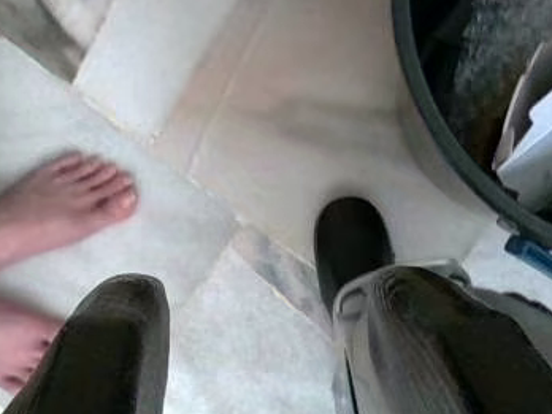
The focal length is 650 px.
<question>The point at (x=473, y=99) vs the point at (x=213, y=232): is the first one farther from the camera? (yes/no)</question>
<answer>No.</answer>
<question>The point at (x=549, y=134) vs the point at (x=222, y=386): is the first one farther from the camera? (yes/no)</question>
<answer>No.</answer>
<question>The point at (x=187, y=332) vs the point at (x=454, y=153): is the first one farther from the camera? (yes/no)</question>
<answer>Yes.</answer>
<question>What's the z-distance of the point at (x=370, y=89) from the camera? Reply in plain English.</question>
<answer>The point at (x=370, y=89) has a depth from the camera of 651 mm.</answer>
